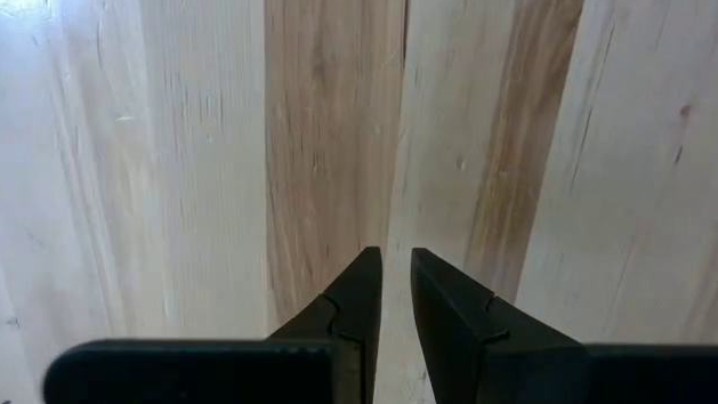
Q1. How much distance separates the camera from the point at (540, 202)?
A1. 4.3 inches.

Q2. How much distance separates the camera from the point at (345, 231)?
A2. 5.0 inches.

Q3. What is the direct line distance between the point at (622, 49) and the point at (540, 202)?
A3. 1.7 inches.

